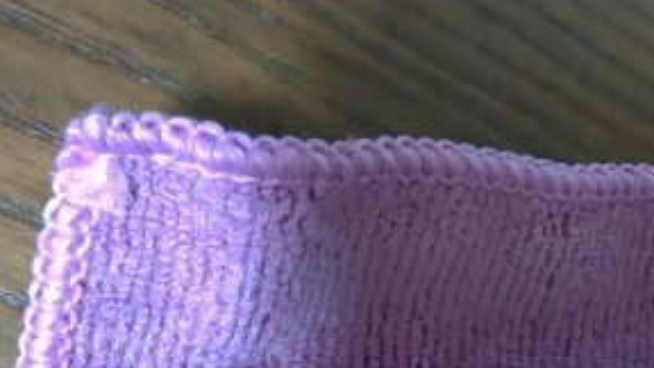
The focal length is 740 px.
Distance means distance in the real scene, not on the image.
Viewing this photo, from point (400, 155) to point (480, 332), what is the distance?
0.089ft

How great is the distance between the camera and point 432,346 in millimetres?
99

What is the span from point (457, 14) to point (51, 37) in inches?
2.21

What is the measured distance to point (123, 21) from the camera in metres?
0.105

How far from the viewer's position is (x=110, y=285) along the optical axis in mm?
92

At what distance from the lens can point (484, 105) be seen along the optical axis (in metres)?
0.112

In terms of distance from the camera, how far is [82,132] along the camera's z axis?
93 mm

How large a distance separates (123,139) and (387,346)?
0.136 feet

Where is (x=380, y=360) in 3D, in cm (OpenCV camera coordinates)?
(0.7, 2.4, 9.8)

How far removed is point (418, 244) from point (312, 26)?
0.115 feet

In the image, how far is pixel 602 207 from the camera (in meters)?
0.105

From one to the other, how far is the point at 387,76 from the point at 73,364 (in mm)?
56

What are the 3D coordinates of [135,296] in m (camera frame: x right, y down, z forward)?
(-0.022, 0.014, 0.093)

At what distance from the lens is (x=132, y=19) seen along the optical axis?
10.5 centimetres

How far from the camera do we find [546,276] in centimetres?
10.3

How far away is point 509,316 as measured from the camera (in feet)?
0.334

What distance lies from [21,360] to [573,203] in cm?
7.3

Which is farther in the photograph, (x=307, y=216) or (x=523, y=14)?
(x=523, y=14)

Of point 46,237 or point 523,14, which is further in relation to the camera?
point 523,14

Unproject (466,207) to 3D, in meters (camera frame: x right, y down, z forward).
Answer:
(0.020, 0.003, 0.101)
